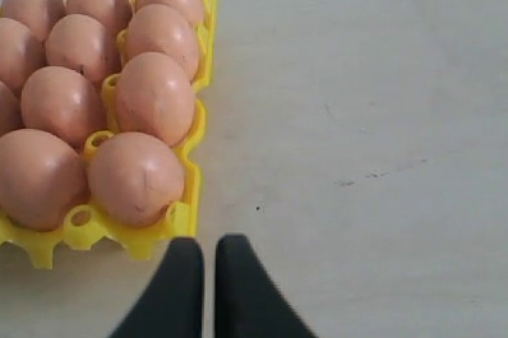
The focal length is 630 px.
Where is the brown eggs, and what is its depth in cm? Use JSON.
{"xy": [137, 177], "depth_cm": 28.2}
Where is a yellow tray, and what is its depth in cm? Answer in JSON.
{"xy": [146, 237], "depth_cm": 29.1}
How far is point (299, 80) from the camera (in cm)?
41.0
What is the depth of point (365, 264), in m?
0.298
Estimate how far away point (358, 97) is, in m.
0.389
